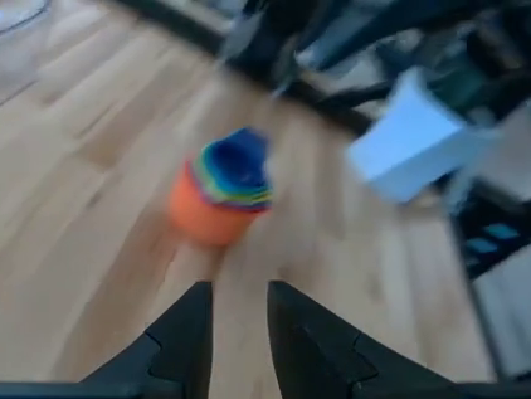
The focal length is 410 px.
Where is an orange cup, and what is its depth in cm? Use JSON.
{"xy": [214, 224], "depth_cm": 35.3}
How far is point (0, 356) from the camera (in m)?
0.248
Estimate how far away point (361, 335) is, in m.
0.075
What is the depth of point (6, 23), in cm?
49.0
